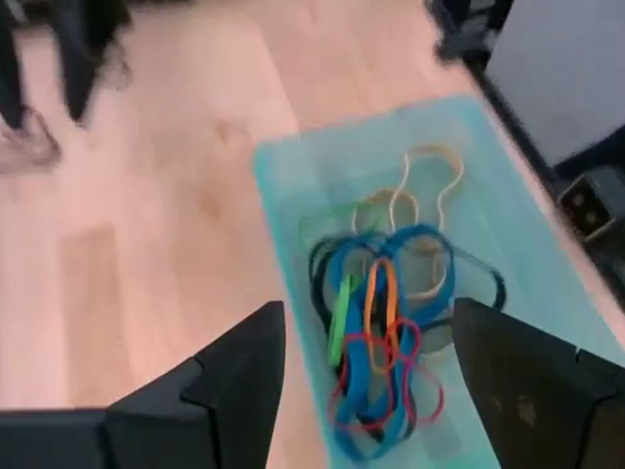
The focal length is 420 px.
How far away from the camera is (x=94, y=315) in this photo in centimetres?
33.3

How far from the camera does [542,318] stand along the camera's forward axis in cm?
30.9

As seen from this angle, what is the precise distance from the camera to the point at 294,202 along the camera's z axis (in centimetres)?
36.5

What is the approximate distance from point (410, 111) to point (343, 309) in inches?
6.23

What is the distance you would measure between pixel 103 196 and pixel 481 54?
39.2 centimetres

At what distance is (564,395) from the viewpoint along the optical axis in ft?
0.20

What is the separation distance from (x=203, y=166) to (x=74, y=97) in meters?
0.16

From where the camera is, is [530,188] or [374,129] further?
[530,188]

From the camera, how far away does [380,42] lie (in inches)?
17.40

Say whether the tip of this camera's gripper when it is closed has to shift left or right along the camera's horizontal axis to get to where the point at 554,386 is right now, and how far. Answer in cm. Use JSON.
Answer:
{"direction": "right", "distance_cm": 2.4}

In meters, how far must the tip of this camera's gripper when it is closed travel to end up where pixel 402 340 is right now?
0.18

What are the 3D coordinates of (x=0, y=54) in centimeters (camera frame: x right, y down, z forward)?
(-16.5, -9.5, 22.8)

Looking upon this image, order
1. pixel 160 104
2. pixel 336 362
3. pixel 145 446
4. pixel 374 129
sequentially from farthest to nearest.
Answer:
pixel 160 104 > pixel 374 129 > pixel 336 362 > pixel 145 446

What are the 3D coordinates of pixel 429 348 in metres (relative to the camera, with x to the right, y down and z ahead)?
(0.083, 0.081, 0.297)

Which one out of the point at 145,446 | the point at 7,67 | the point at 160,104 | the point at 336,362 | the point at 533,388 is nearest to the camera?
the point at 145,446

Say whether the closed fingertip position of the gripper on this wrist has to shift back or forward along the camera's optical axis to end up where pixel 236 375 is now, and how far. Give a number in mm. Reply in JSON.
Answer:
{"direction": "back", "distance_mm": 41}

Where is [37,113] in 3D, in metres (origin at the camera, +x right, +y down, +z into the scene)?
(-0.272, -0.119, 0.424)

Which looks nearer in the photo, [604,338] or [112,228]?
[604,338]

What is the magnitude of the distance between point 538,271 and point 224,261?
0.818 ft

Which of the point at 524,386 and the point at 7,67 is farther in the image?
the point at 7,67

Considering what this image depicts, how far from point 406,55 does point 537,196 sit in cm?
19.6

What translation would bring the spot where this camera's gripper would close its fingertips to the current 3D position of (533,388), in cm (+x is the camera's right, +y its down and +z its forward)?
(2.4, 0.6, -3.9)

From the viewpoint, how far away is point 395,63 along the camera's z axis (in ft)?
1.41

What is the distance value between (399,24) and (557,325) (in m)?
0.34

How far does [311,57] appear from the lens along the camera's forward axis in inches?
17.23

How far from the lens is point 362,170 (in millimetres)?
366

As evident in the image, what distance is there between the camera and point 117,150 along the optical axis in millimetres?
401
